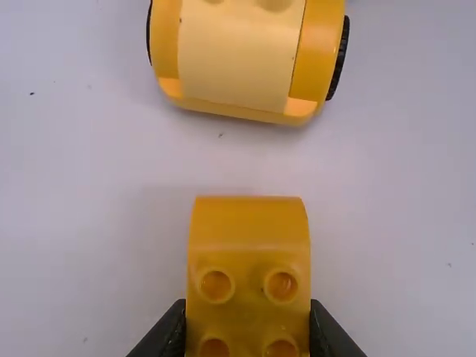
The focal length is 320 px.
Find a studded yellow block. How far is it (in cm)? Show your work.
Location: (249, 249)
Edge pixels: (187, 296), (309, 298)
Size in pixels = √((309 - 187)² + (298 - 296)²) = 122 px
Physical size ≈ 3.2 cm
Distance = focal length · physical size / size in pixels = 320 · 3.2 / 122 = 8.4 cm
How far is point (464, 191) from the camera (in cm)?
11.6
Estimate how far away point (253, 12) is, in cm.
8.2
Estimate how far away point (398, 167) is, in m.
0.117
